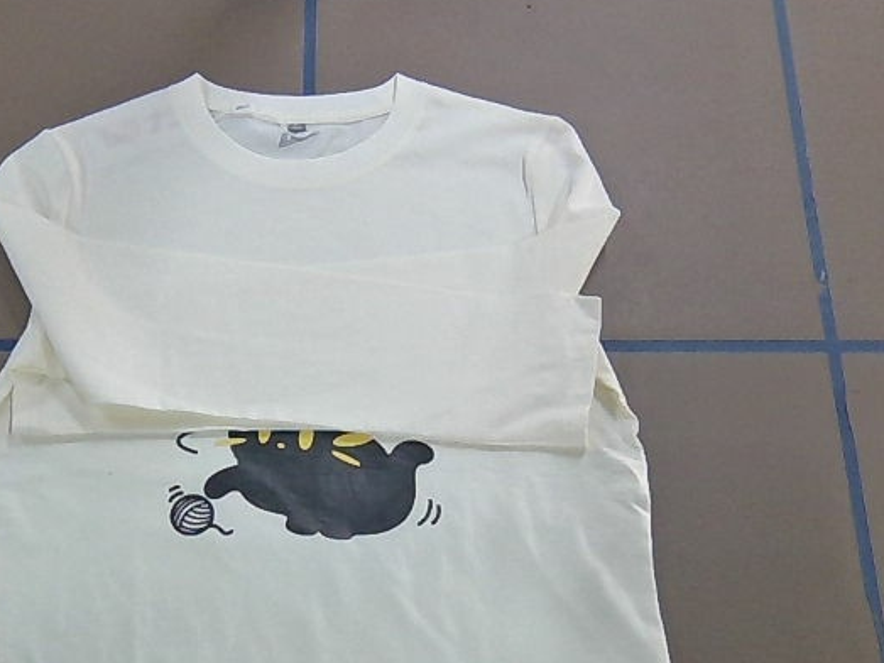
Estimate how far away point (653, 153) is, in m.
0.970
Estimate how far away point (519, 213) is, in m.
0.935
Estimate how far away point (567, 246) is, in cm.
90.2
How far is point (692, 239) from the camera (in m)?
0.934
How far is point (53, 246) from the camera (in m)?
0.899
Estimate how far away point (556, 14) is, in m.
1.019
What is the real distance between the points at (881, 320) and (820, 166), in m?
0.148
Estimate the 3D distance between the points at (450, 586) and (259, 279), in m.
0.279
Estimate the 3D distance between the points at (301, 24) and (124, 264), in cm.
27.4
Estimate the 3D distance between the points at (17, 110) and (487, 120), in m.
0.387
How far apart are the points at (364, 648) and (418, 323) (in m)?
0.253
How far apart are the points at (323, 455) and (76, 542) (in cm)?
18.7
